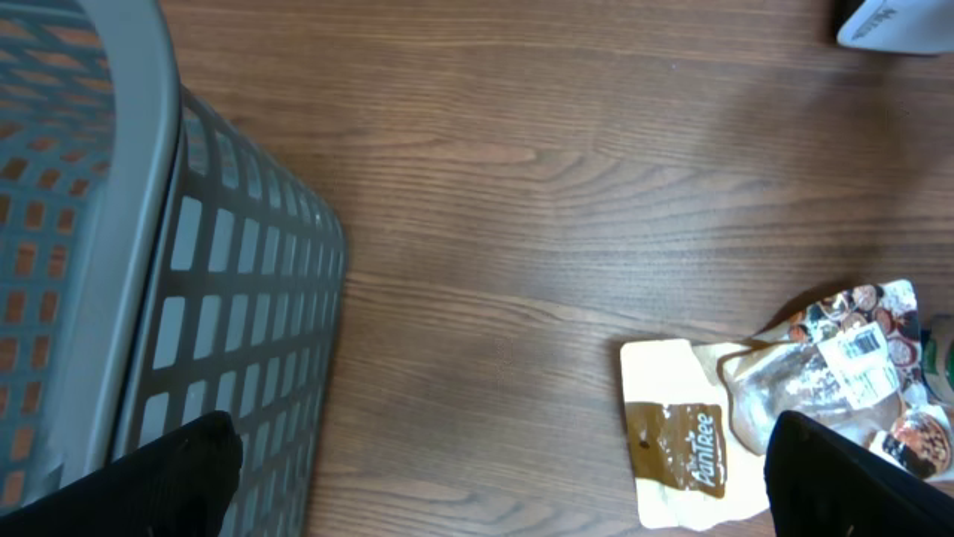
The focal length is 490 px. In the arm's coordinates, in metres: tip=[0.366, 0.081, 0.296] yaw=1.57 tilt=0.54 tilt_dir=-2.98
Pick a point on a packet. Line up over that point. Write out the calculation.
Packet: at (829, 366)
Spot straight below the gripper: (512, 340)
Gap right in the picture ≈ 0.220 m
Gap up in the picture ≈ -0.012 m
Picture right, in the arm's axes = (cos(yaw), sin(yaw)) = (cos(1.57), sin(1.57)) = (0.001, 1.000)
Picture up, in the arm's axes = (-sin(yaw), cos(yaw)) = (-1.000, 0.001)
Move = gap right × picture right + gap up × picture up = 0.220 × (0.001, 1.000) + (-0.012) × (-1.000, 0.001) = (0.012, 0.220) m
Goal = tip + move = (0.366, 0.081) + (0.012, 0.220) = (0.378, 0.301) m
Length of the move = √(0.012² + 0.220²) = 0.220 m
Lined up to begin with (within 0.02 m)? 0.220 ≥ 0.02, so no
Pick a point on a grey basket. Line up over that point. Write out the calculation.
Grey basket: at (173, 263)
Spot straight below the gripper: (512, 340)
Gap right in the picture ≈ -0.111 m
Gap up in the picture ≈ 0.041 m
Picture right, in the arm's axes = (cos(yaw), sin(yaw)) = (cos(1.57), sin(1.57)) = (0.001, 1.000)
Picture up, in the arm's axes = (-sin(yaw), cos(yaw)) = (-1.000, 0.001)
Move = gap right × picture right + gap up × picture up = -0.111 × (0.001, 1.000) + 0.041 × (-1.000, 0.001) = (-0.041, -0.111) m
Goal = tip + move = (0.366, 0.081) + (-0.041, -0.111) = (0.325, -0.030) m
Length of the move = √((-0.041)² + (-0.111)²) = 0.118 m
Lined up to begin with (within 0.02 m)? 0.118 ≥ 0.02, so no
